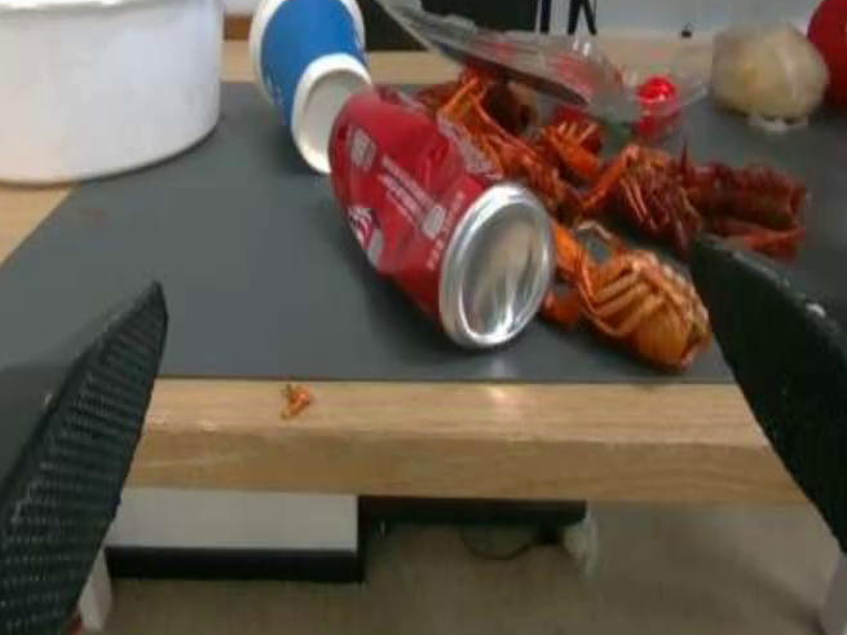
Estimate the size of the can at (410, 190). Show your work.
Real size ≈ 13.9 cm
Edge pixels: (335, 120), (537, 310)
Size in pixels = √((537 - 335)² + (310 - 120)²) = 277 px
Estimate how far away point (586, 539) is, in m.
1.200
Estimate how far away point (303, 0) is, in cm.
45.2
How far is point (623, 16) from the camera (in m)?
2.845
